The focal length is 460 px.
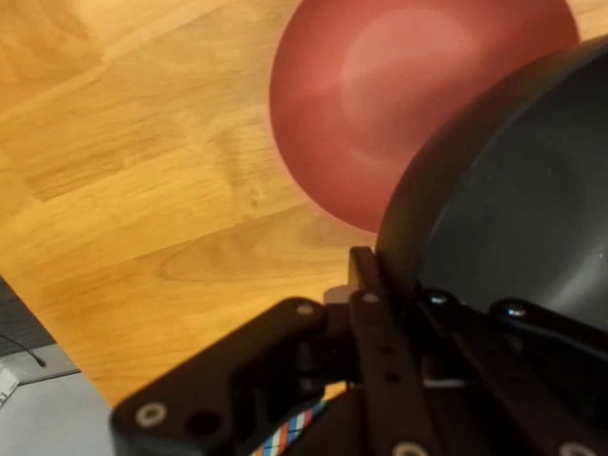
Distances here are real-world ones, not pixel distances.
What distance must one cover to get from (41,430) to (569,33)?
1.771m

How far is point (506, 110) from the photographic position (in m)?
0.117

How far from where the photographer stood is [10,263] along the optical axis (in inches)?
17.62

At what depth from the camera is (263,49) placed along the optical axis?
31.9 centimetres

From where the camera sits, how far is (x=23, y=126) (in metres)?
0.371

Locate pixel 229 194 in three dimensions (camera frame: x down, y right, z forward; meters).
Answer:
(-0.027, -0.061, 0.379)

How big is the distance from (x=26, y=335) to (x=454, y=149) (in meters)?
1.927

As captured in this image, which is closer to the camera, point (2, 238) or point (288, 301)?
point (288, 301)

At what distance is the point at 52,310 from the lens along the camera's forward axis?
0.474 metres

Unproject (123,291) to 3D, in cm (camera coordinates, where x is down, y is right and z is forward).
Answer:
(6.2, -17.6, 44.9)

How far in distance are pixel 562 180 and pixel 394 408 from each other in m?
0.135

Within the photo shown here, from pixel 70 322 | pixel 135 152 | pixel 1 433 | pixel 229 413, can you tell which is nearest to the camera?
pixel 229 413

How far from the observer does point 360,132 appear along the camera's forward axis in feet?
1.094

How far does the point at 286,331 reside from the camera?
0.110 metres

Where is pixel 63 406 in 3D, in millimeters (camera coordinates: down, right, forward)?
(609, -822, 1562)

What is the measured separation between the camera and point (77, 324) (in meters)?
0.481

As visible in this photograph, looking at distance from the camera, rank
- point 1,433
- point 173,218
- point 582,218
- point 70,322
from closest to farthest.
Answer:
point 582,218, point 173,218, point 70,322, point 1,433

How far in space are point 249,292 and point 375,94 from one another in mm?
212

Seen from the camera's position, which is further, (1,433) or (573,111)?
(1,433)

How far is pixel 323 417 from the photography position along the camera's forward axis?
0.088 m

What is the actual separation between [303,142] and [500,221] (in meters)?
0.159

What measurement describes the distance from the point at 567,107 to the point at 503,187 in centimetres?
3.3

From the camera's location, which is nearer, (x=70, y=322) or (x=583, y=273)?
(x=583, y=273)
